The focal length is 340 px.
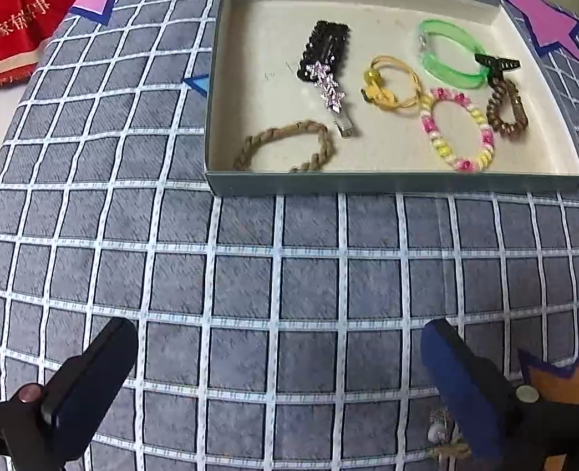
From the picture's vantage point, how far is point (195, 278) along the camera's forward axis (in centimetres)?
20.1

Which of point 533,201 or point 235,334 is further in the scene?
point 533,201

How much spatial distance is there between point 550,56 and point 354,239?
363 mm

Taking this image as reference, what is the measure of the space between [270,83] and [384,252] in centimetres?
14.9

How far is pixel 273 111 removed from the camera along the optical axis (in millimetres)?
233

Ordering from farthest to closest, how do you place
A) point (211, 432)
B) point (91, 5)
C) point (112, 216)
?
point (91, 5) → point (112, 216) → point (211, 432)

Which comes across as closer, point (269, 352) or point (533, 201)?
point (269, 352)

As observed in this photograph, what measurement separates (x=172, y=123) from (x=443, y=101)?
0.214 meters

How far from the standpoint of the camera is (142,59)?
25.2 centimetres

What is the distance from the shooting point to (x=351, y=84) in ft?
0.795

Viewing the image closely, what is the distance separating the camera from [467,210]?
0.219 metres

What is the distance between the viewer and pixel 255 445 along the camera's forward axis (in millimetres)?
173

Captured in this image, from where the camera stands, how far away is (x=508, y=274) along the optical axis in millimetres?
207

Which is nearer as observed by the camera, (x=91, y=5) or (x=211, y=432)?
(x=211, y=432)

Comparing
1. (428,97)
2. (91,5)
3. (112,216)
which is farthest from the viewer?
(91,5)

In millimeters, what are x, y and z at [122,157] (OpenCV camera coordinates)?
(-122, -56, 224)

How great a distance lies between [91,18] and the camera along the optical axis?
0.897 feet

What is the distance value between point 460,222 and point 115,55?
0.324m

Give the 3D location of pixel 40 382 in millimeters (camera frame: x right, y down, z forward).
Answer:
(-170, 104, 174)

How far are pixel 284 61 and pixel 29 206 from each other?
23.4cm

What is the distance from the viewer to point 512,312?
0.653ft

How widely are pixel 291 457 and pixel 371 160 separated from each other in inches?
7.72

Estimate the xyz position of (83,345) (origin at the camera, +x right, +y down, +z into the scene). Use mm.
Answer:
(-132, 72, 184)
